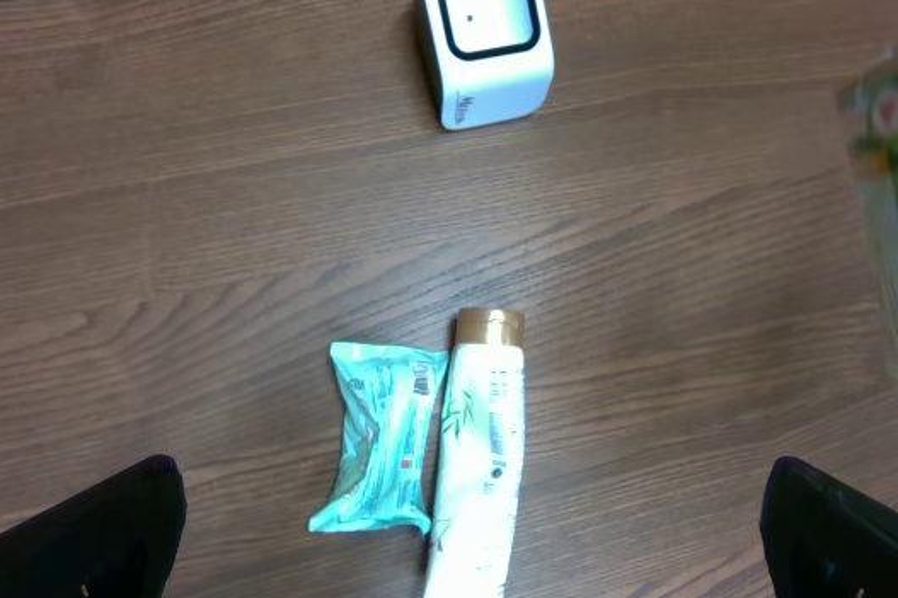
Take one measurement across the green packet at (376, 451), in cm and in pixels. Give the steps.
Actual size ~ 12.0 cm
Endpoints: (369, 528), (388, 346)
Size in the image = sqrt((388 - 369)**2 + (528 - 346)**2) = 183 px
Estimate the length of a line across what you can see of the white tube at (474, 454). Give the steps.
Actual size ~ 5.5 cm
Endpoints: (440, 451), (522, 459)
Size in the image = sqrt((522 - 440)**2 + (459 - 451)**2) = 82 px
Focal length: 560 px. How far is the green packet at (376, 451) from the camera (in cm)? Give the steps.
Distance from the camera = focal length * actual size / size in the image = 560 * 12.0 / 183 = 36.7 cm
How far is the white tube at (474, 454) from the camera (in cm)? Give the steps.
Distance from the camera = focal length * actual size / size in the image = 560 * 5.5 / 82 = 37.6 cm
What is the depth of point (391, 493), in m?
0.361
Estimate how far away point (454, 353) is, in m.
0.389
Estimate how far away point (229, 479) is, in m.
0.380
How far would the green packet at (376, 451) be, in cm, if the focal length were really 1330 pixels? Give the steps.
Distance from the camera = focal length * actual size / size in the image = 1330 * 12.0 / 183 = 87.2 cm
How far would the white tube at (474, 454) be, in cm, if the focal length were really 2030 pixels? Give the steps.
Distance from the camera = focal length * actual size / size in the image = 2030 * 5.5 / 82 = 136.2 cm
